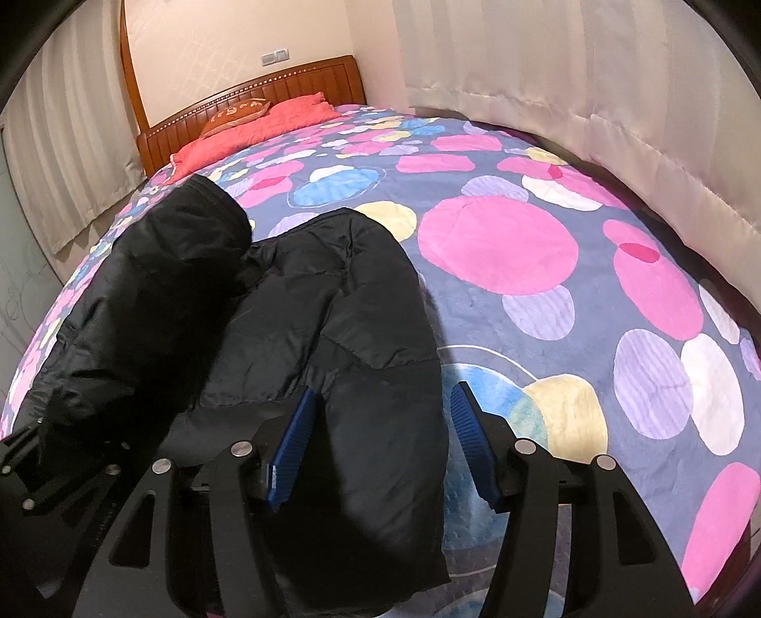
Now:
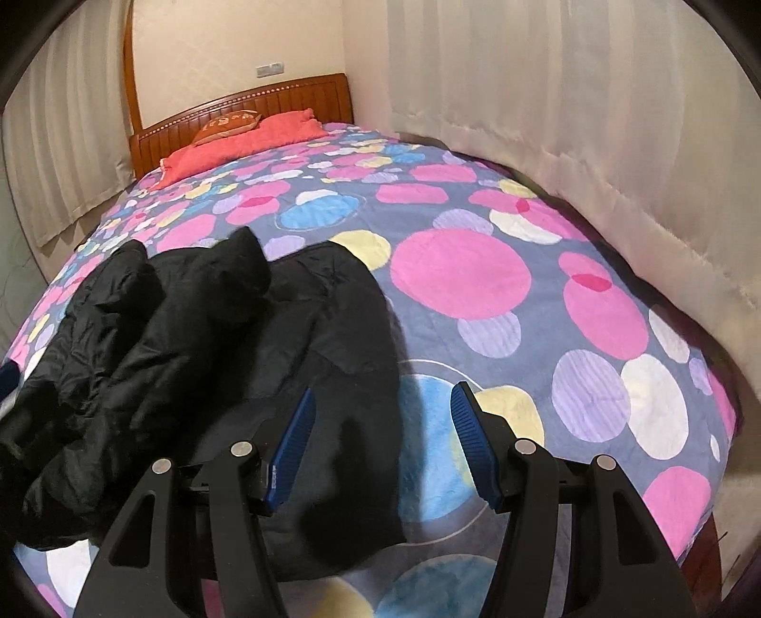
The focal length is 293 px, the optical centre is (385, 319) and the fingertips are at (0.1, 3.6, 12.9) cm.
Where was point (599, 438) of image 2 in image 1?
[664, 434]
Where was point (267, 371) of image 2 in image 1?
[272, 366]
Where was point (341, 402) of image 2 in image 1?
[366, 403]
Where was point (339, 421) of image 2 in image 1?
[365, 427]
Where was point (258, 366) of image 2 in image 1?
[262, 360]
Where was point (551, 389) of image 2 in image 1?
[613, 378]
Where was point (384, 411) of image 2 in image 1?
[421, 414]
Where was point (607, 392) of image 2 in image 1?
[669, 379]
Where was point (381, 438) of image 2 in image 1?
[418, 447]
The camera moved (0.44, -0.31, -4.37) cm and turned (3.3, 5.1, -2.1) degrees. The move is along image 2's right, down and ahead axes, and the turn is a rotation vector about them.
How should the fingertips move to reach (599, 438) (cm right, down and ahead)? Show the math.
Match in image 1: (664, 434)
Lens distortion: too large to triangulate
Depth by eye ~ 16.6 cm
Right of the camera ~ 16.4 cm
Down from the camera ~ 9.1 cm
Offset = (right, down, depth) - fingertips = (16.4, 9.1, 16.6) - (0.1, 3.6, 12.9) = (16.3, 5.5, 3.7) cm
Between the fingers? no
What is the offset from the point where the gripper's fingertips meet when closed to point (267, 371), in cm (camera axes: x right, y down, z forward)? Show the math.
Match in image 1: (272, 366)
Lens distortion: small
Corrected for the turn = (272, 366) rotated by (-3.3, -5.1, 2.1) degrees = (237, 381)
Shift in x = 237 - 267 = -30 px
Pixels from centre = 237 - 385 = -148 px
Depth = (focal length * move right - pixels from centre * move ahead) / shift = (293 * 0.44 - (-148) * (-4.37)) / (-30) = (128.92 - 646.76) / (-30) = -517.84 / (-30) = 17.3 cm
Right of the camera ~ -7.5 cm
Down from the camera ~ 3.3 cm
Offset = (right, down, depth) - fingertips = (-7.5, 3.3, 17.3) - (0.1, 3.6, 12.9) = (-7.6, -0.3, 4.4) cm
Between the fingers? no
